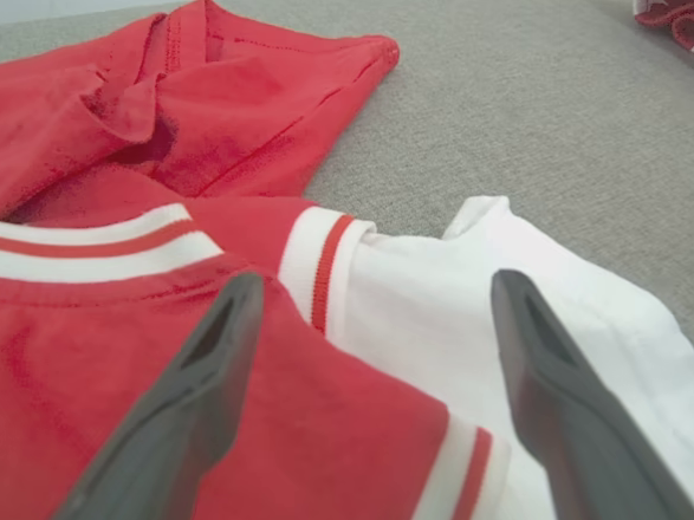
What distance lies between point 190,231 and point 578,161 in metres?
0.179

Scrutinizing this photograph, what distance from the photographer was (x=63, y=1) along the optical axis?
17.60 inches

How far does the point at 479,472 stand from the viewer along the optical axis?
12.6 cm

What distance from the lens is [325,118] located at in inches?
8.94

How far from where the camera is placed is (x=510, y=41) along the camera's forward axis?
33.8 cm

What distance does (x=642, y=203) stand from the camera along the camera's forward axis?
0.244 m

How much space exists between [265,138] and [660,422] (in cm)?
15.7

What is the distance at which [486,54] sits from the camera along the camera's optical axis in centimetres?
31.8

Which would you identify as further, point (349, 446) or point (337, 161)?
point (337, 161)

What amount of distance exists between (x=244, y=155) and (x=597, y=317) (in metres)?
0.130

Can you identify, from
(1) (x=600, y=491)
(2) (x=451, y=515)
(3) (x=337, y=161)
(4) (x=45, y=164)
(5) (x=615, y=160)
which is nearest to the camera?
(1) (x=600, y=491)

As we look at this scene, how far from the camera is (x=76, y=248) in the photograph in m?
0.157

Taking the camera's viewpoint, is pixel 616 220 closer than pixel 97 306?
No

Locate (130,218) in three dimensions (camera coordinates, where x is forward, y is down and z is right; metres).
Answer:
(0.171, -0.012, -0.063)

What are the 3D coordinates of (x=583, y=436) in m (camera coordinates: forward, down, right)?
(0.071, 0.022, 0.030)

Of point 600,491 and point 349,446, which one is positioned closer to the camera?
point 600,491

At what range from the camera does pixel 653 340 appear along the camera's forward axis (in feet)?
0.506

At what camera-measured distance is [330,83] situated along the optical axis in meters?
0.243

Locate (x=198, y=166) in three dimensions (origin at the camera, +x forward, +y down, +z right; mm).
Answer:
(202, -33, -51)

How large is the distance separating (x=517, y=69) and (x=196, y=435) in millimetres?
289

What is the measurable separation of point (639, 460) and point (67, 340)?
128 millimetres

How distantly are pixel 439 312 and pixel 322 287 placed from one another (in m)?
0.033

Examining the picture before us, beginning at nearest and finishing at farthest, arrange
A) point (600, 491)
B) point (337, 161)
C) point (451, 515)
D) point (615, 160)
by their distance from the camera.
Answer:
point (600, 491), point (451, 515), point (337, 161), point (615, 160)
